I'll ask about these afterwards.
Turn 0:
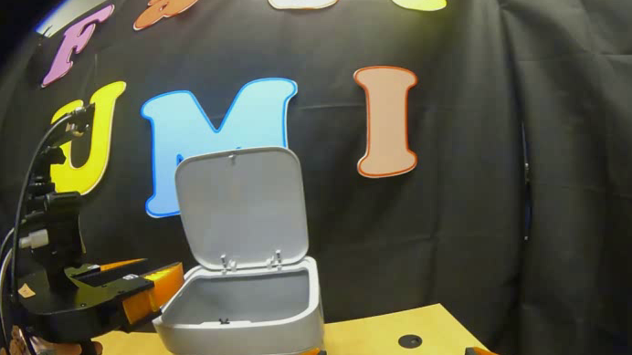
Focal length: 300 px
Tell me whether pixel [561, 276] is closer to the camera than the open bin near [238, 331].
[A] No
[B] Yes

[A]

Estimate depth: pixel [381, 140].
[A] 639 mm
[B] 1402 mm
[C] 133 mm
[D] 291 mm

[A]

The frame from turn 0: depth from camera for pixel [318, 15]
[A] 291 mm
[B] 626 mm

[B]

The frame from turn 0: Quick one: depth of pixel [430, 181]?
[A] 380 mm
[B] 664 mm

[B]

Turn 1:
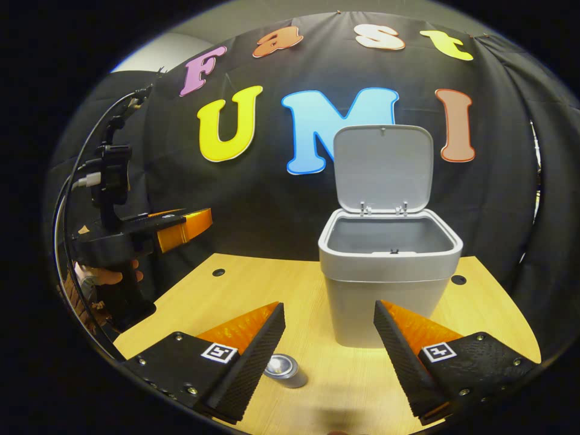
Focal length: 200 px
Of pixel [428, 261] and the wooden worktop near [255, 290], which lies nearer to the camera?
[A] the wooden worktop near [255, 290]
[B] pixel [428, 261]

[B]

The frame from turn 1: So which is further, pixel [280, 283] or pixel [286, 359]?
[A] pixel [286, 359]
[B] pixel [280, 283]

[B]

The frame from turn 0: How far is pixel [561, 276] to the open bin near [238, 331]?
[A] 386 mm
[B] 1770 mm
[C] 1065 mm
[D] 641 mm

[D]

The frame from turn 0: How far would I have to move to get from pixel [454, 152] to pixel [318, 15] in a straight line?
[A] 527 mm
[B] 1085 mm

[A]

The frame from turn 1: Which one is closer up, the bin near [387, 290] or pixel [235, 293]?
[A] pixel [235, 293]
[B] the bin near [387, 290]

[B]

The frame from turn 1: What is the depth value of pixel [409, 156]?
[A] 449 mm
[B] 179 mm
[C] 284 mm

[C]

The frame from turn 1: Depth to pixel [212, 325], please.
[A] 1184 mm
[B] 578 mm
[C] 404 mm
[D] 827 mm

[C]

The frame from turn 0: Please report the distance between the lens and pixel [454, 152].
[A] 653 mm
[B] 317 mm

[A]

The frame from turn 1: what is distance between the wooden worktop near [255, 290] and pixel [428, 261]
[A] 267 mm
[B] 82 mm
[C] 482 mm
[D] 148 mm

[C]

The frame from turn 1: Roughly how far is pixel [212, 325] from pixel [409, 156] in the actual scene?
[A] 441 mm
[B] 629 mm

[B]

